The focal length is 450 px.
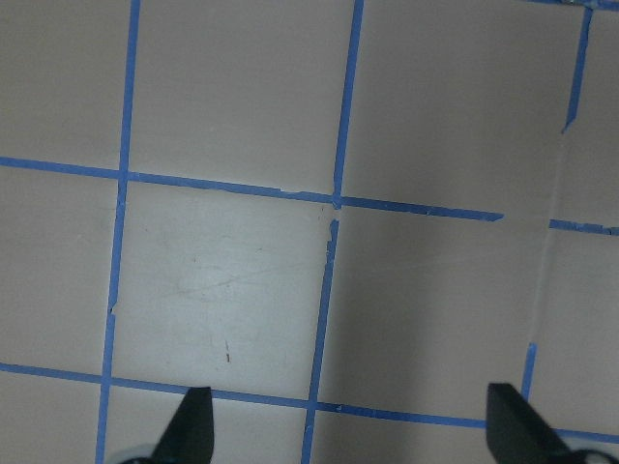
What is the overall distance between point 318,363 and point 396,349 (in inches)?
3.54

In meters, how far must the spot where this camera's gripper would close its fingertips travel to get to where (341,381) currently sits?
0.37

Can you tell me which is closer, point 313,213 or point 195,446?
point 195,446

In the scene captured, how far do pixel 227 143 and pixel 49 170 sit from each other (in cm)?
20.2

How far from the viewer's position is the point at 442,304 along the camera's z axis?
506 millimetres

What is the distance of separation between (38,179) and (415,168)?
0.42m

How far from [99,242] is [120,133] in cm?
12.4

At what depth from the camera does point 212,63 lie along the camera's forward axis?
1.591 ft

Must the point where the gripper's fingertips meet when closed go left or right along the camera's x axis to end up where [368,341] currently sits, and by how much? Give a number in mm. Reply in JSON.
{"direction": "right", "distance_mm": 52}

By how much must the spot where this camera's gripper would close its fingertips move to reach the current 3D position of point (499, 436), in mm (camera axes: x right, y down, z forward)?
(44, 4, -25)

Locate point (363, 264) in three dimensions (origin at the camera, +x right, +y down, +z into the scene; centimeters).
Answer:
(5.7, 3.4, 50.3)

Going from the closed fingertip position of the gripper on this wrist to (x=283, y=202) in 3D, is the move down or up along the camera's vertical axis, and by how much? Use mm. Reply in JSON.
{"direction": "up", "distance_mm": 92}

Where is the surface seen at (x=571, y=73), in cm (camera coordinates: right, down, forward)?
(27.8, -17.2, 48.0)

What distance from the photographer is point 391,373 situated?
0.51 meters

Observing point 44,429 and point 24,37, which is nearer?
point 24,37

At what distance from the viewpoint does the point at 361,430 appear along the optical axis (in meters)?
0.52

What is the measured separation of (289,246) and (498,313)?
0.810 ft

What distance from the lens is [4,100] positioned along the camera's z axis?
0.49 meters

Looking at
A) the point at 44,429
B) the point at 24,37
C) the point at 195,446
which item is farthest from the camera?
the point at 44,429

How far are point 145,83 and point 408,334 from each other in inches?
15.88

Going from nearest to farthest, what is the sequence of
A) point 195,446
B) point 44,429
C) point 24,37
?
1. point 195,446
2. point 24,37
3. point 44,429

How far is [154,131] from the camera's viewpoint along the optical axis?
0.49 metres

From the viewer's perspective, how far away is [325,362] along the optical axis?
1.687 feet

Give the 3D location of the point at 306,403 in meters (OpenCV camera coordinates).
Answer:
(-0.007, 0.197, 0.519)

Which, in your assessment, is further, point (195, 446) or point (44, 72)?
point (44, 72)

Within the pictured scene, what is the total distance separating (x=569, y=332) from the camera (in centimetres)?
50.6

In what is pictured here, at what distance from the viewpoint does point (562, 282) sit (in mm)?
501
